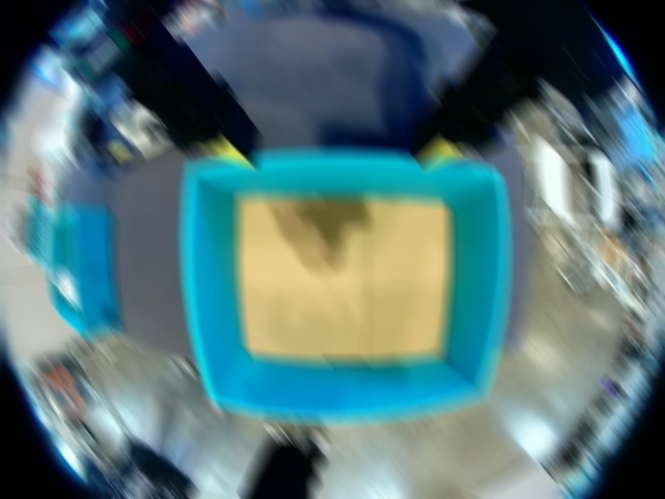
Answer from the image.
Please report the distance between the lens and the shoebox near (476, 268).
10.2 in
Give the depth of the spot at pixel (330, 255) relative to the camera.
13.3 in
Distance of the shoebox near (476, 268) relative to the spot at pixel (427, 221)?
4.5 in
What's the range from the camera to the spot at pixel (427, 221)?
13.2 in
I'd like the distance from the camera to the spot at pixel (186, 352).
13.6 in
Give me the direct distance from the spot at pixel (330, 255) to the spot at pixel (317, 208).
3.0 in
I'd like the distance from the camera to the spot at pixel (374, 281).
13.3 in
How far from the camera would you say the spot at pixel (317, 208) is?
13.3 in
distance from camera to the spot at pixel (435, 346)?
13.2 in
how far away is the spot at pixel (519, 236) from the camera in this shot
13.4 in
